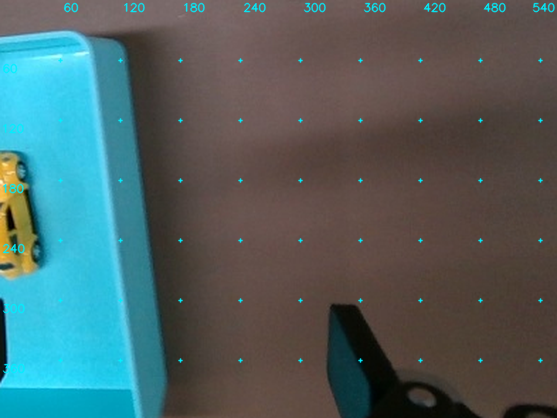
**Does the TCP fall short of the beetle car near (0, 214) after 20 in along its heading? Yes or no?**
No.

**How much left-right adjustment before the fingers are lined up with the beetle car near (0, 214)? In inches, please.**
left 5.7

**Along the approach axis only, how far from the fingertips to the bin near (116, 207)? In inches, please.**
6.9

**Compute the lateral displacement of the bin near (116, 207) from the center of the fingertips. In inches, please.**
left 1.7

